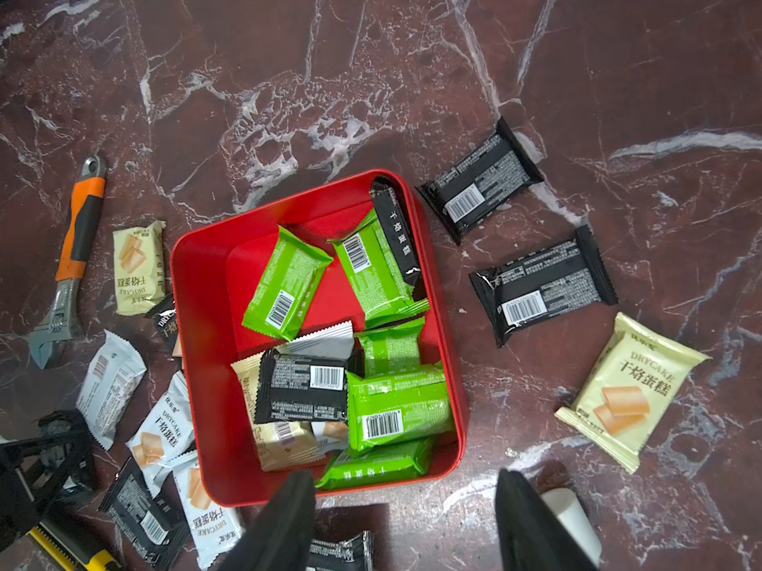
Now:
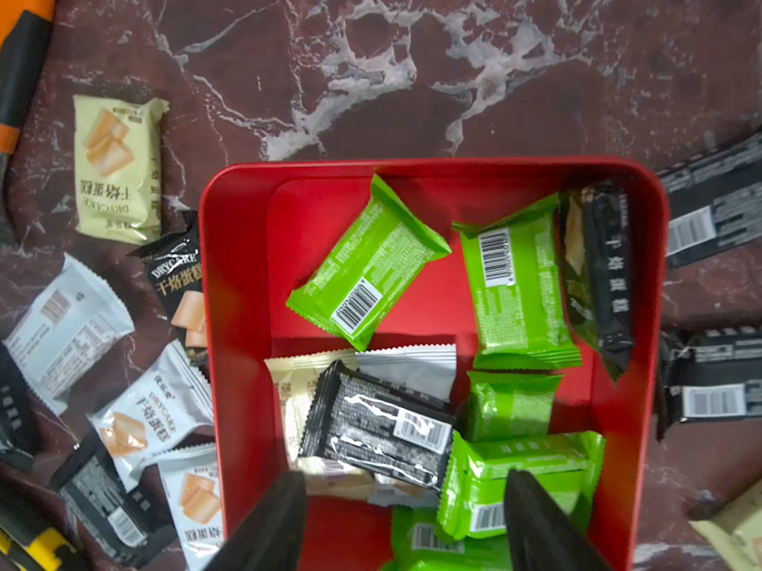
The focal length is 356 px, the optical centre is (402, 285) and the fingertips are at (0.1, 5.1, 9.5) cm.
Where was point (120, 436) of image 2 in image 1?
[146, 450]
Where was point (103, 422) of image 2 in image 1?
[134, 442]
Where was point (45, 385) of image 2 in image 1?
[98, 426]
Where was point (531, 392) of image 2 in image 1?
[398, 336]
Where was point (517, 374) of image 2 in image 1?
[387, 326]
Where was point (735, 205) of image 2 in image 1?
[490, 178]
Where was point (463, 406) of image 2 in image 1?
[355, 358]
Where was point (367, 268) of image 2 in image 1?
[283, 283]
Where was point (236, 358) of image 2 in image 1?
[209, 368]
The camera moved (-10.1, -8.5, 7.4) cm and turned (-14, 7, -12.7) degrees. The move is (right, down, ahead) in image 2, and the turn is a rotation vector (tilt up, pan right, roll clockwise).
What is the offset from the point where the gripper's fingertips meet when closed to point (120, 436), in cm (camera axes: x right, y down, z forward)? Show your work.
Match in image 1: (146, 450)
Lens distortion: small
With the camera's turn undone = (146, 450) rotated by (14, -7, 12.7) degrees = (70, 300)
Parallax in y = 300 − 436 = -136 px
Pixels from centre = 300 − 285 = 15 px
Depth = (focal length × move down − pixels from centre × move ahead) ÷ parallax = (356 × (-8.5) − 15 × 7.4) ÷ (-136) = (-3026 − 111) ÷ (-136) = -3137 ÷ (-136) = 23.1 cm
Right of the camera ≈ -18.3 cm
Down from the camera ≈ 9.2 cm
Offset = (right, down, depth) − fingertips = (-18.3, 9.2, 23.1) − (0.1, 5.1, 9.5) = (-18.4, 4.1, 13.6) cm
Is that point where the fingertips would close? no
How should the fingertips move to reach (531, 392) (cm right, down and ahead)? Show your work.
Match in image 1: (398, 336)
Lens distortion: small
With the camera's turn undone = (398, 336) rotated by (14, -7, 12.7) degrees = (353, 242)
Parallax in x = 353 − 531 = -178 px
Pixels from centre = 353 − 402 = -49 px
Depth = (focal length × move right − pixels from centre × move ahead) ÷ parallax = (356 × (-10.1) − (-49) × 7.4) ÷ (-178) = (-3595.6 − (-362.6)) ÷ (-178) = -3233 ÷ (-178) = 18.2 cm
Right of the camera ≈ 6.6 cm
Down from the camera ≈ 5.1 cm
Offset = (right, down, depth) − fingertips = (6.6, 5.1, 18.2) − (0.1, 5.1, 9.5) = (6.5, 0.0, 8.7) cm
Is that point where the fingertips would close? no
